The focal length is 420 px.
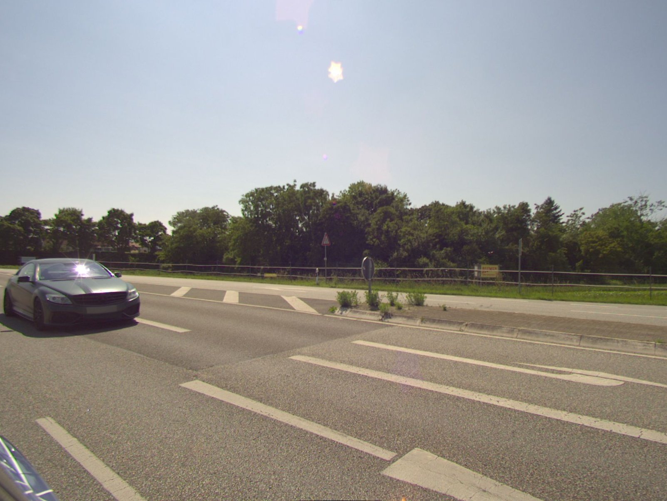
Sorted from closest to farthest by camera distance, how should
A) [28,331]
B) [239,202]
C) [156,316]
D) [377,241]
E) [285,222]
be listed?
1. [28,331]
2. [156,316]
3. [377,241]
4. [285,222]
5. [239,202]

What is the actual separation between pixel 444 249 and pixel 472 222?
15.1m

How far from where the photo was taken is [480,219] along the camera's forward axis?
64051 millimetres

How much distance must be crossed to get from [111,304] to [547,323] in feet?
32.2

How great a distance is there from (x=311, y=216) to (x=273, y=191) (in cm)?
760

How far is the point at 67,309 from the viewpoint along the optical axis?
9.51m

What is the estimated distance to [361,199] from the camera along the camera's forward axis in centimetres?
6948

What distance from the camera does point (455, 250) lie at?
61.7m

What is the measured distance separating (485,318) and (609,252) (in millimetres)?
69513

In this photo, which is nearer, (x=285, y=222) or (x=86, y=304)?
(x=86, y=304)

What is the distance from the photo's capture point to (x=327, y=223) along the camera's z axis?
61.3 m

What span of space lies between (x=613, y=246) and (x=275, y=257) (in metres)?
53.9

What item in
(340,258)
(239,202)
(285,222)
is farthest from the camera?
(239,202)

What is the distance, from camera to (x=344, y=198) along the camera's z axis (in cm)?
7531

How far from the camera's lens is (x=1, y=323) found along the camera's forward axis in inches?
373

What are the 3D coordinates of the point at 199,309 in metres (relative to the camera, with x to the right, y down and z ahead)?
(-3.76, 1.60, 11.72)

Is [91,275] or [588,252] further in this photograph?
[588,252]

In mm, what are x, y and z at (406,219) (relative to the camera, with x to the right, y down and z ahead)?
(10706, -4425, 60797)

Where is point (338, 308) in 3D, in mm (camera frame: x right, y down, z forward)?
(132, 1533, 11401)

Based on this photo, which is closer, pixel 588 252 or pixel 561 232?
pixel 588 252

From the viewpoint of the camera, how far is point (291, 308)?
11.5 m

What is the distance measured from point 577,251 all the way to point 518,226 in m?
15.4

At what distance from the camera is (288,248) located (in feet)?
218
